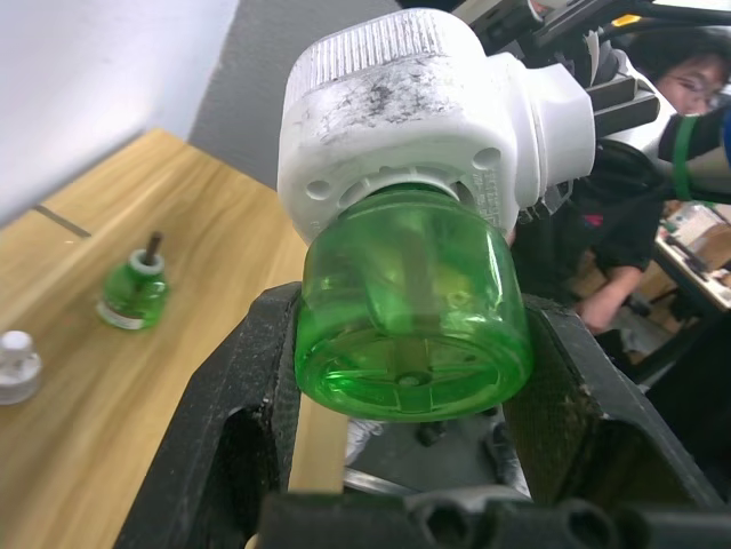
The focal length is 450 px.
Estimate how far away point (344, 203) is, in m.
0.095
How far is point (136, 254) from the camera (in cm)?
30.4
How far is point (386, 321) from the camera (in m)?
0.073
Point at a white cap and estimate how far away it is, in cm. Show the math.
Location: (13, 364)
Edges: (21, 331), (21, 402)
Size in pixels = 402 - 331 = 71 px
Actual size: about 4.0 cm
Distance from the camera = focal length * actual size / size in pixels = 450 * 4.0 / 71 = 25.4 cm
